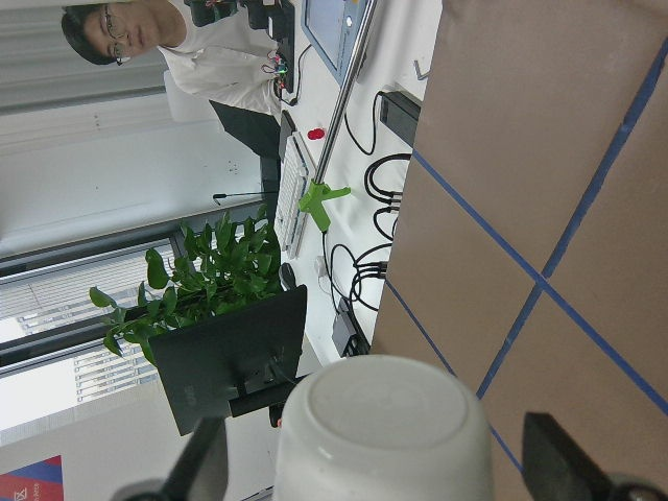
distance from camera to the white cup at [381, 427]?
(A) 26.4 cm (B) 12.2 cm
(B) 12.2 cm
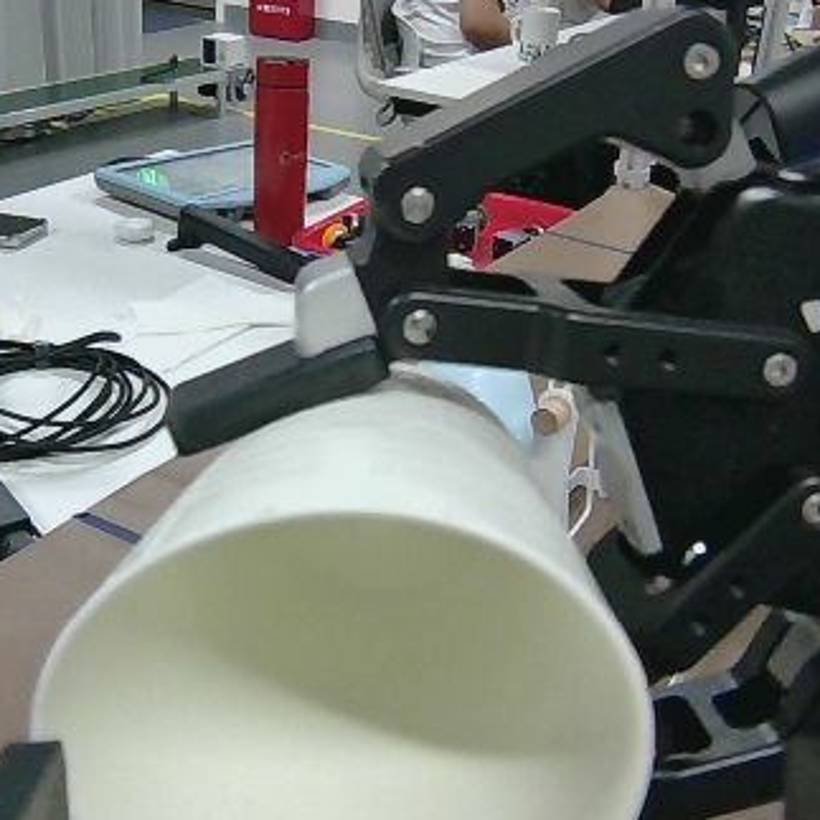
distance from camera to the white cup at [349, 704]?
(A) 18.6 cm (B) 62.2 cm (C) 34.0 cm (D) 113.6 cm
(A) 18.6 cm
